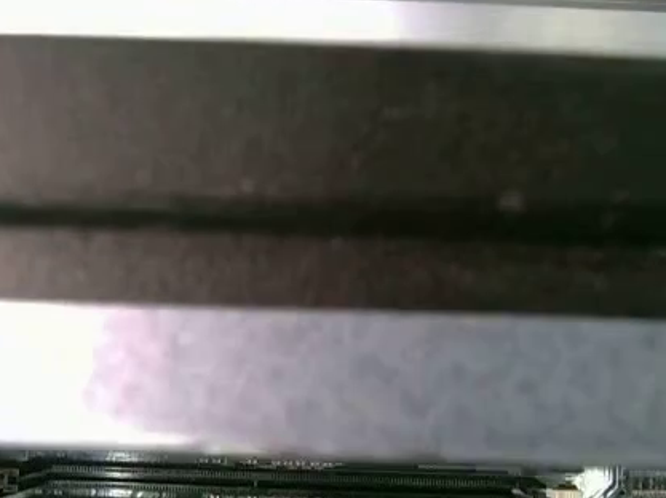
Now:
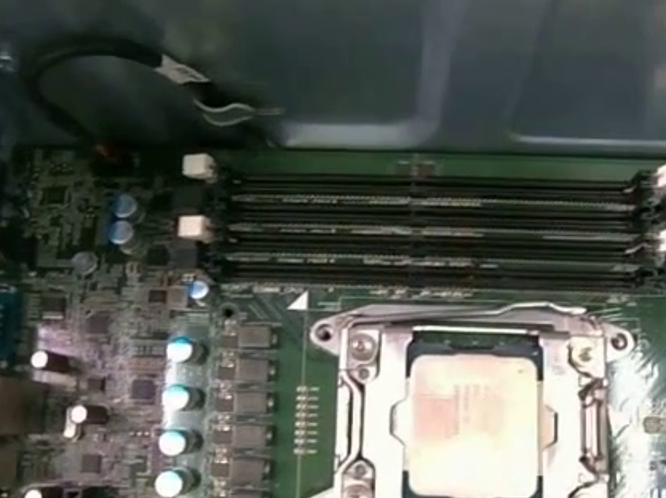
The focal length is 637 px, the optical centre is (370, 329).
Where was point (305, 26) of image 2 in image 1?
hidden
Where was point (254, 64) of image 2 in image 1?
hidden
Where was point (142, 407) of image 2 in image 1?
out of view
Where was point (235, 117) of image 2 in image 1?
hidden
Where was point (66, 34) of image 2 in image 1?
out of view
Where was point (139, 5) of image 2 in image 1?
out of view
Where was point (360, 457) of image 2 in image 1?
out of view
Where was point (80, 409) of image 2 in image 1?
out of view
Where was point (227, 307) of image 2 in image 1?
out of view
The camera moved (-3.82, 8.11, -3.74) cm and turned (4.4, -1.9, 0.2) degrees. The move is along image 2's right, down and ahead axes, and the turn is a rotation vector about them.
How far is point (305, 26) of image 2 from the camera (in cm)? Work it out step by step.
Same point in image 1: hidden, so can't triangulate
Depth by eye ~ 15.6 cm
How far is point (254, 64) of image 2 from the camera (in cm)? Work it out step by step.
Same point in image 1: hidden, so can't triangulate
Depth by eye ~ 17.3 cm
